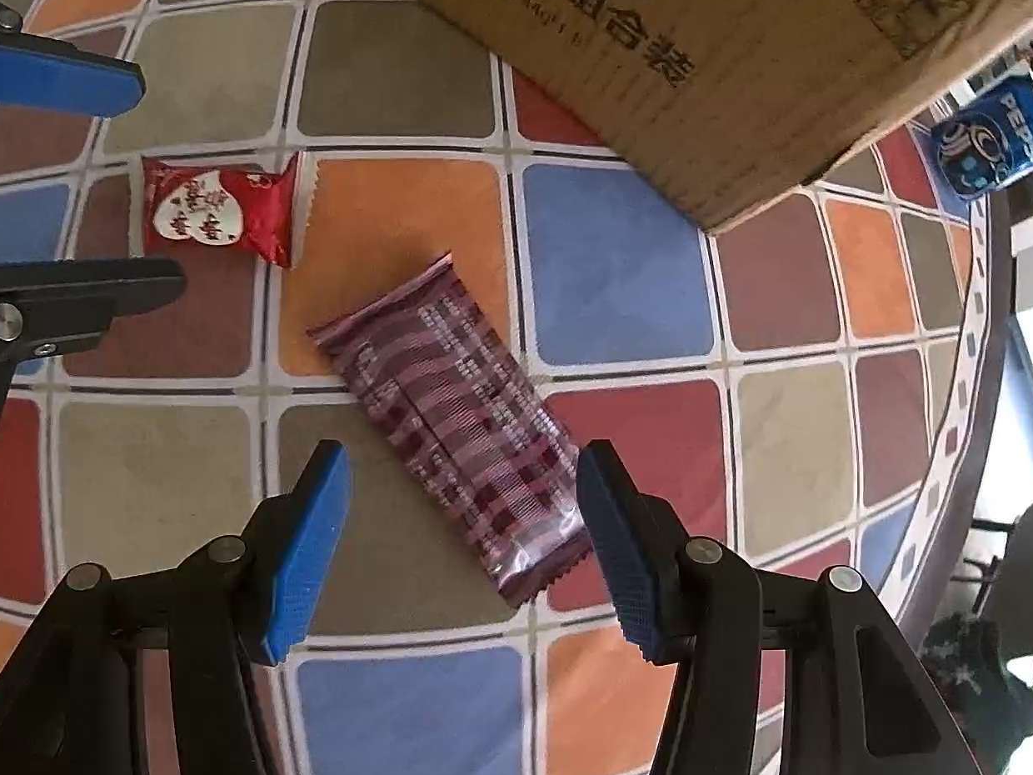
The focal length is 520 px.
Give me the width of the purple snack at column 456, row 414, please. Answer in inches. About 1.7in.
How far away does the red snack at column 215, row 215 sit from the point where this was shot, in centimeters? About 12.7cm.
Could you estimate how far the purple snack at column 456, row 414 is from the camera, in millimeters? About 136mm.
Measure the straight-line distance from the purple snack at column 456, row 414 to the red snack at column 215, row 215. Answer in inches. About 3.4in.
